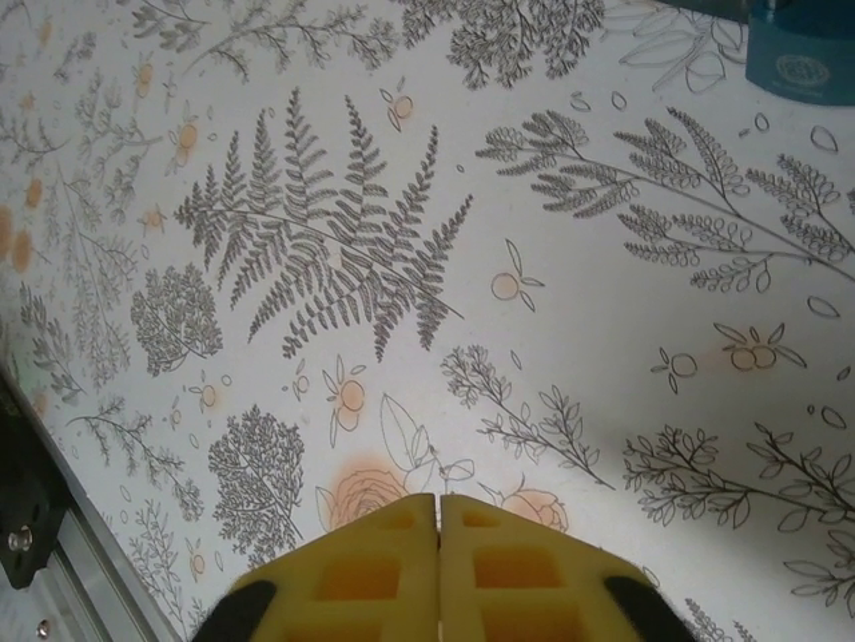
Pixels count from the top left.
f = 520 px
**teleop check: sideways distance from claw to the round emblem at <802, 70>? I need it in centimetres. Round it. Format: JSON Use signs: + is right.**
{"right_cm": 8}

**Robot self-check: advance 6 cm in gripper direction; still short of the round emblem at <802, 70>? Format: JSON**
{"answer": false}

